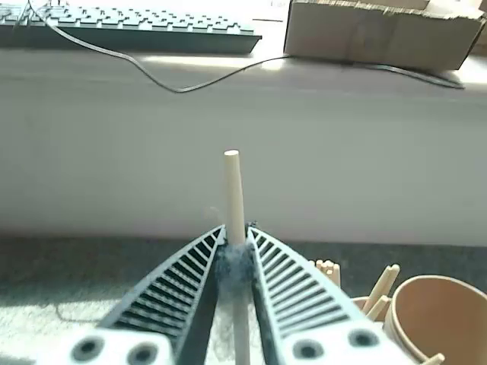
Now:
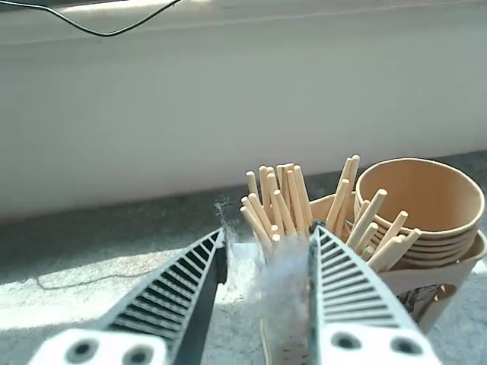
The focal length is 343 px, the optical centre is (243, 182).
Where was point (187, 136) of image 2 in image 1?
[228, 187]
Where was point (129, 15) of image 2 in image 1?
[202, 72]
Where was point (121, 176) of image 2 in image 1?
[155, 213]
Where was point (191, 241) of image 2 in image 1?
hidden
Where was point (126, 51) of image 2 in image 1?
[189, 102]
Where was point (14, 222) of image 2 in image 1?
[43, 240]
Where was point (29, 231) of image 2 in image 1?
[56, 252]
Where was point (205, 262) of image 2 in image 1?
on the gripper
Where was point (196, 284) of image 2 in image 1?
on the gripper
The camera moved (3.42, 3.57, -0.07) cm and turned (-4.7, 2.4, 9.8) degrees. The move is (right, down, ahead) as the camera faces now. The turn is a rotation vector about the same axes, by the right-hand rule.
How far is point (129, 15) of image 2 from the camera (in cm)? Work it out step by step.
Same point in image 1: (202, 72)
Lens distortion: small
With the camera's turn undone = (202, 72) rotated by (4.7, -2.4, -9.8) degrees = (165, 50)
Parallax in x = 165 - 129 = 36 px
Pixels from centre = 165 - 243 = -78 px
Depth = (focal length · move right - pixels from centre · move ahead) / parallax = (343 · 3.42 - (-78) · (-0.07)) / 36 = (1173.06 - 5.46) / 36 = 1167.6 / 36 = 32.4 cm
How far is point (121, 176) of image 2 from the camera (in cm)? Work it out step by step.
Same point in image 1: (155, 213)
Lens distortion: small
With the camera's turn undone = (155, 213) rotated by (4.7, -2.4, -9.8) degrees = (144, 201)
Parallax in y = 201 - 176 = 25 px
Pixels from centre = 201 - 182 = 19 px
Depth = (focal length · move down - pixels from centre · move ahead) / parallax = (343 · 3.57 - 19 · (-0.07)) / 25 = (1224.51 - (-1.33)) / 25 = 1225.84 / 25 = 49.0 cm
